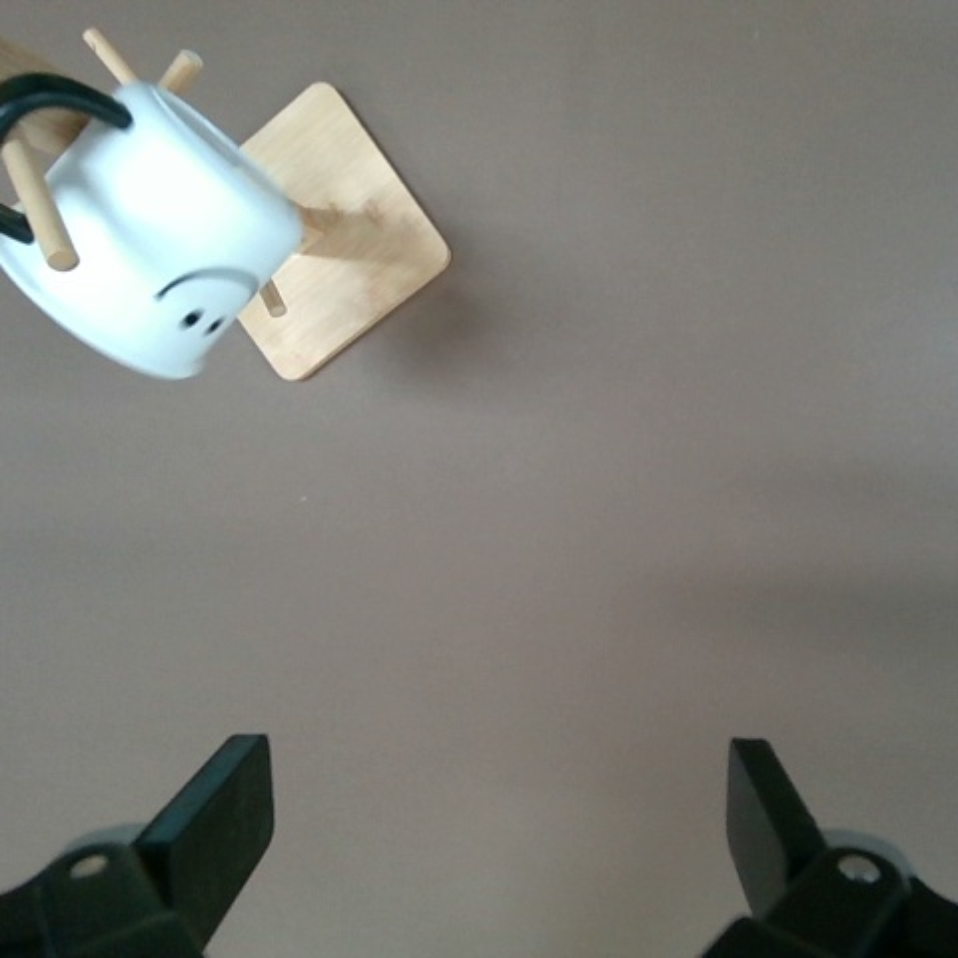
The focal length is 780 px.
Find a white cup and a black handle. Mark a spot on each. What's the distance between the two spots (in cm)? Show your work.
White cup: pixel (180, 228), depth ≈ 29.9 cm
Black handle: pixel (20, 94), depth ≈ 26.6 cm
Gap in the image plane ≈ 5.3 cm
Depth gap = 29.9 - 26.6 = 3.3 cm
Total distance = sqrt(gap in the image plane^2 + depth gap^2) = sqrt(5.3^2 + 3.3^2) = 6.2 cm
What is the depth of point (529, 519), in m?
0.587
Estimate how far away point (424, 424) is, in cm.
58.6
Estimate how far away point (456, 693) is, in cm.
60.9
